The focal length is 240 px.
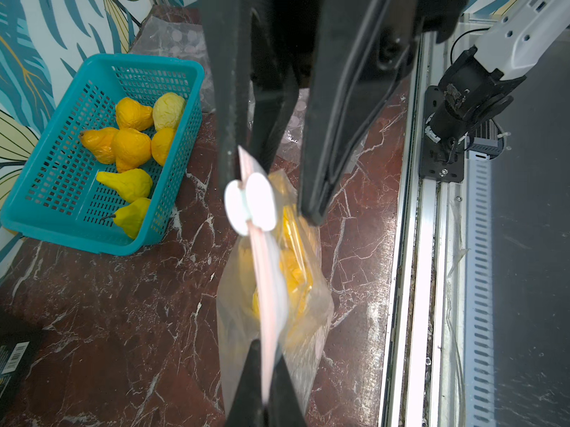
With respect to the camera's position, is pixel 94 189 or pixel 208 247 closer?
pixel 208 247

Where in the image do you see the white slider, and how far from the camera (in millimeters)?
(250,207), 74 millimeters

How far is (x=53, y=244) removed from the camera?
0.44 metres

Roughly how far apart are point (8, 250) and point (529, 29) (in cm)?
90.1

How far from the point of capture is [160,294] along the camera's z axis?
0.41 m

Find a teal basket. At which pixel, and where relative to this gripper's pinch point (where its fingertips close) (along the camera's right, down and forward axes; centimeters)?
(144, 61), offset (-27.0, -33.0, 35.1)

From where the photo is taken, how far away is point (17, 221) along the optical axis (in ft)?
1.15

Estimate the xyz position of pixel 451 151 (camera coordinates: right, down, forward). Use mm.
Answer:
(298, -106, 460)

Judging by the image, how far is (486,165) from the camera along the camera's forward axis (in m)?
0.47

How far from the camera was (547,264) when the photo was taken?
1.360 ft

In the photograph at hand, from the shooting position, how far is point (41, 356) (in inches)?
14.91

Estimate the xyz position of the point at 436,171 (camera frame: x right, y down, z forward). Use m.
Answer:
(0.275, -0.073, 0.464)

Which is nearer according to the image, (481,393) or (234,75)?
(234,75)

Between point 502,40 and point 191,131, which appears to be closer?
point 502,40

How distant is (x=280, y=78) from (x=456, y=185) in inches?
18.52

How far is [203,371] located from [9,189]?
0.50 m

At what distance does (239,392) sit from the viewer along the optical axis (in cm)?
6.7

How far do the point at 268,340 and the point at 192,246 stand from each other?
15.75 inches

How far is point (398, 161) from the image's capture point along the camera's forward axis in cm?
48.2
